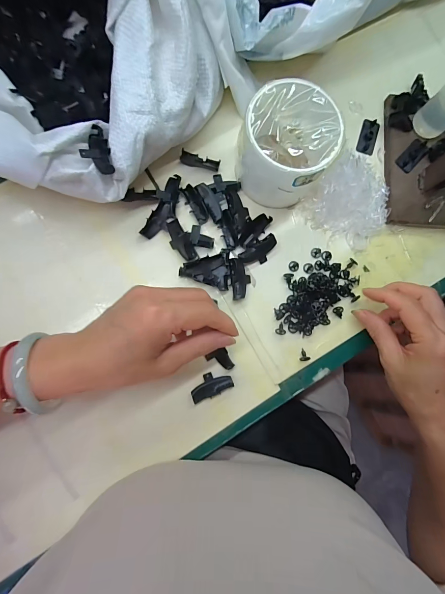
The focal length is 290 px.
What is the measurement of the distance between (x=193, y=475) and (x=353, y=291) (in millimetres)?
241

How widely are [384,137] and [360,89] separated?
6.4 cm

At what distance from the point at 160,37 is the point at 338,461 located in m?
0.47

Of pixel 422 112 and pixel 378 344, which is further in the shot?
pixel 422 112

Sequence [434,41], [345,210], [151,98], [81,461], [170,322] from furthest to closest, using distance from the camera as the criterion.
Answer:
[434,41] → [345,210] → [81,461] → [151,98] → [170,322]

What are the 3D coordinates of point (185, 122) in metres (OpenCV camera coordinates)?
(-0.034, -0.158, 0.265)

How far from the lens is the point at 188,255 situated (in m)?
0.29

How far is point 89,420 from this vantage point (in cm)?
27.7

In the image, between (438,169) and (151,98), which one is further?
(438,169)

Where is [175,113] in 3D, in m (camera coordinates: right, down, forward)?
(-0.041, -0.159, 0.254)

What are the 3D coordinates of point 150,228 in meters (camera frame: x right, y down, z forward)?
(-0.072, -0.069, 0.294)

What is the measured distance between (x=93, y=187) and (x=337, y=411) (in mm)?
435

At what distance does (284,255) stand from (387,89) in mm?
240

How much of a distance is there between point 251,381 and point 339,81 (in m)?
0.35

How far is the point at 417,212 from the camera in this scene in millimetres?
315

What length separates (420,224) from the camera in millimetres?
310

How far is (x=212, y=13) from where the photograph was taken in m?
0.25

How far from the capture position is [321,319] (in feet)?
0.99

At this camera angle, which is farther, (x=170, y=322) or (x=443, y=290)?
(x=443, y=290)

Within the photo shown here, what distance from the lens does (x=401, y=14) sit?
35.7cm

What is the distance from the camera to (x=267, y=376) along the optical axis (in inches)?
11.59

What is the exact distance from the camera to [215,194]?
0.980 feet

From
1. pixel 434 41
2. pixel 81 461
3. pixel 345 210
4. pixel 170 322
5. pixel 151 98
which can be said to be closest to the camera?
pixel 170 322
